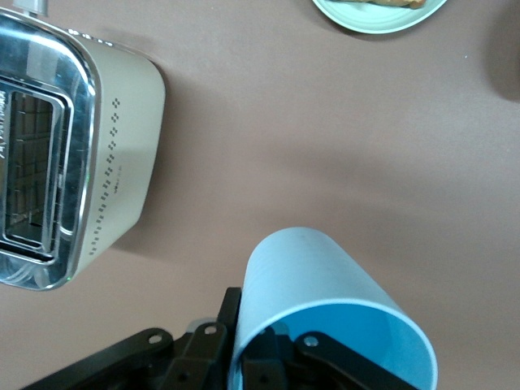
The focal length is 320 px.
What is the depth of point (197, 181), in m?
0.46
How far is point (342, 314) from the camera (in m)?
0.17
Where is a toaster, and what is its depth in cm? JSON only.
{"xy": [82, 99], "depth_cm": 25.3}
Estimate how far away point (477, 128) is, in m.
0.41
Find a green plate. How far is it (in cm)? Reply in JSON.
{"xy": [369, 18], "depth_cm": 37.6}
